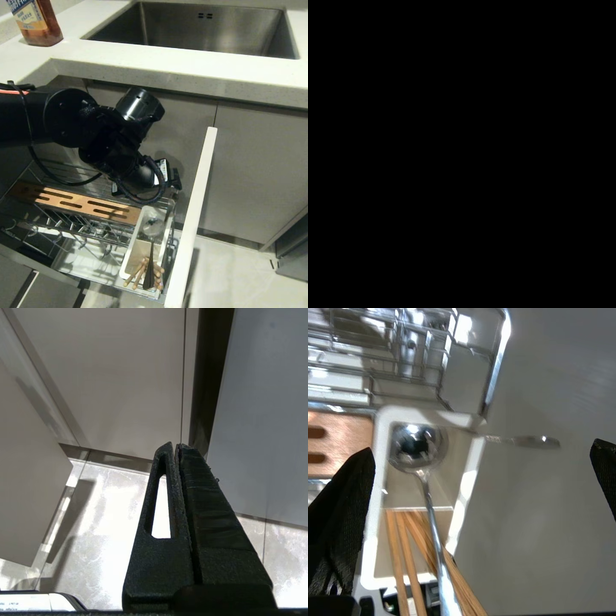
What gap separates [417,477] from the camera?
23.3cm

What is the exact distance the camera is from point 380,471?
19.7 centimetres

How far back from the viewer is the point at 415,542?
26.8cm

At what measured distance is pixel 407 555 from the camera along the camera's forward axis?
0.835 ft

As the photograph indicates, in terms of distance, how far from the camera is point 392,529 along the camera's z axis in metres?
0.26
